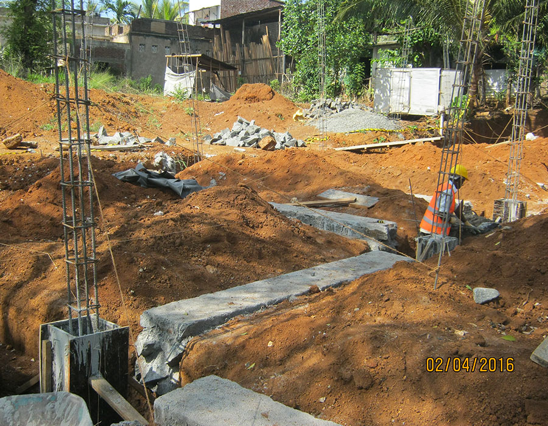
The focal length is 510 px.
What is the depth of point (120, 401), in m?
3.033
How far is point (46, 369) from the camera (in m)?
3.420
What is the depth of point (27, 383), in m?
4.016
